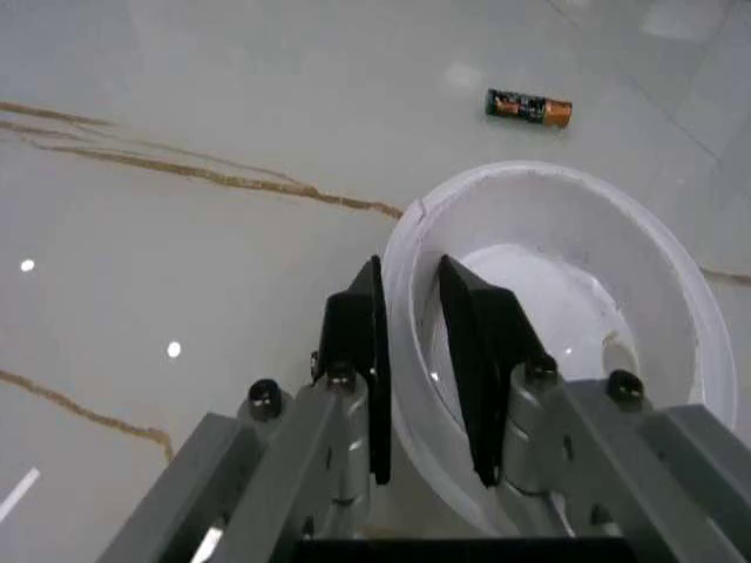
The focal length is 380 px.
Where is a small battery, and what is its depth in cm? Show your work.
Pixel: (505, 104)
Edges: (486, 100), (571, 115)
Apparent size = √((571 - 486)² + (115 - 100)²) = 86 px
Physical size ≈ 4.2 cm
Distance from the camera = focal length × physical size / apparent size = 380 × 4.2 / 86 = 18.6 cm
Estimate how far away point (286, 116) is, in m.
0.19
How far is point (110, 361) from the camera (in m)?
0.12
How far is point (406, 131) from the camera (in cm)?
18.9
